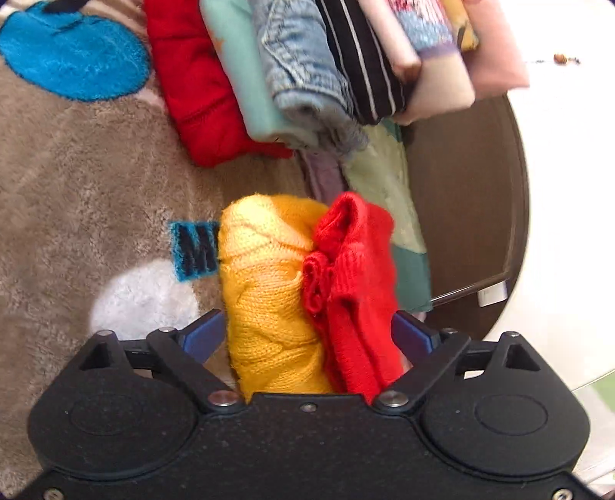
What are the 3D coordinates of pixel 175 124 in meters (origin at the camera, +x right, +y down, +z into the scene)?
(-0.103, -0.096, 0.190)

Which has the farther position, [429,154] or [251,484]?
[429,154]

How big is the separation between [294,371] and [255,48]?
0.224 metres

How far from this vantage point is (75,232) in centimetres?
10.9

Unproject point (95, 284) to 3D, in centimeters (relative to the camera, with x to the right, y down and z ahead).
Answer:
(-10.8, 1.8, 11.5)

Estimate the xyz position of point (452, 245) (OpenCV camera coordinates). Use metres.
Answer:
(0.374, -0.008, 0.683)

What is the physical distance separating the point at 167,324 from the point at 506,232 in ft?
2.702

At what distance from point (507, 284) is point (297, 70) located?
85.0 cm

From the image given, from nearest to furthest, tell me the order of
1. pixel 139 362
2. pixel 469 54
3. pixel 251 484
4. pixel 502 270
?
pixel 251 484, pixel 139 362, pixel 469 54, pixel 502 270

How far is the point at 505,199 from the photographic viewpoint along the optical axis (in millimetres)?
668

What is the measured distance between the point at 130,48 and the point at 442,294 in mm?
765

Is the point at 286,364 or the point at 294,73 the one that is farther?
the point at 286,364

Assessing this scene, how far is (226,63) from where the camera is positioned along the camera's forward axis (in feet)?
0.566

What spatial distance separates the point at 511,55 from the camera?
139mm

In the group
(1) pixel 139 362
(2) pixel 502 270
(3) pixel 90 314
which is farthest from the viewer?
(2) pixel 502 270

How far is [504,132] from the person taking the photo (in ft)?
2.197

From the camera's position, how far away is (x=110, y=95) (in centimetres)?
13.3

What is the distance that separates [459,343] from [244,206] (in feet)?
0.501

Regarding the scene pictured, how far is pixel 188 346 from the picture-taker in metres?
0.094

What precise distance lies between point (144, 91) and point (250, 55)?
3.25 inches

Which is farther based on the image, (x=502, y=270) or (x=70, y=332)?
(x=502, y=270)

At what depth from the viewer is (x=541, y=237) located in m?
0.715

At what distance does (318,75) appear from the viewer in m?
0.159
